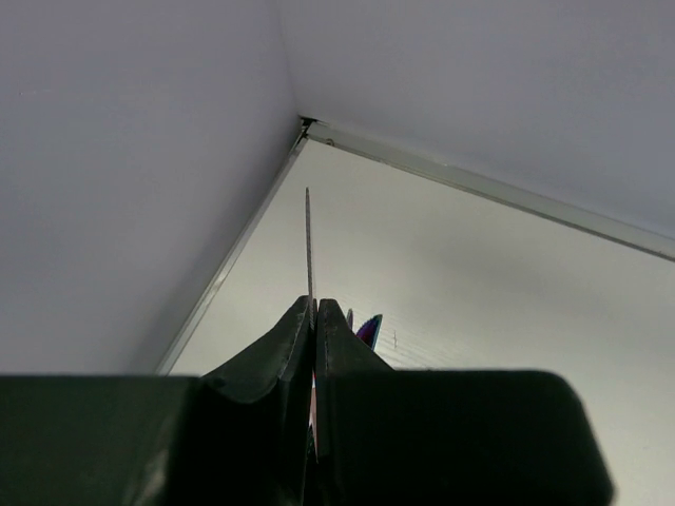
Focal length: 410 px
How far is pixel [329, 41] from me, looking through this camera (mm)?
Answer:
410 mm
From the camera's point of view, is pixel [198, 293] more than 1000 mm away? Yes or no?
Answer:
No
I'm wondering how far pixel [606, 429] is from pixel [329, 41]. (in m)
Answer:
0.445 m
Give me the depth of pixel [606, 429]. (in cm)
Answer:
35.8 cm
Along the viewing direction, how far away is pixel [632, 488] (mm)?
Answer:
339 mm
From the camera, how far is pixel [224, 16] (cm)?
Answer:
35.4 cm
